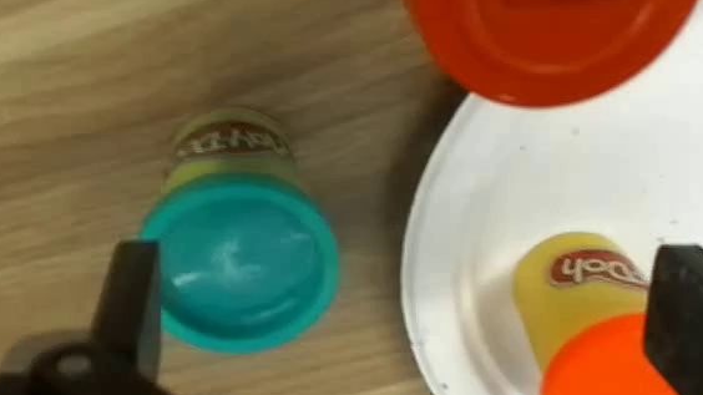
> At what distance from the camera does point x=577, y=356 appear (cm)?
Roughly 25.6 cm.
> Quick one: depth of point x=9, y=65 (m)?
Its depth is about 0.243 m.
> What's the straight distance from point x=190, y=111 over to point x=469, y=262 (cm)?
Around 9.7 cm, point to point.
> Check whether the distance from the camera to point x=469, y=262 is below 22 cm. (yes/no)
No.
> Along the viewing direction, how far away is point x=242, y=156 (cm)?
Depth: 22.9 cm.
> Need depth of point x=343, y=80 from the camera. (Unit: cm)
It's roughly 26.0 cm from the lens.
